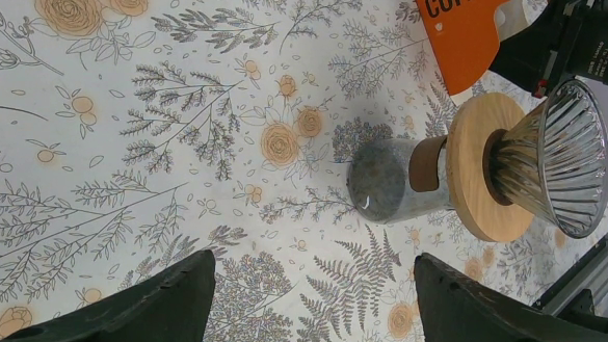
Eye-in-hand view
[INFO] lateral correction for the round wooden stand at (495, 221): 138 millimeters to the right.
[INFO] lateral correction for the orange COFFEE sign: 153 millimeters to the right.
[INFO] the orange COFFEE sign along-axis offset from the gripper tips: 372 millimeters.
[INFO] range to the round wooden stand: 311 millimeters.
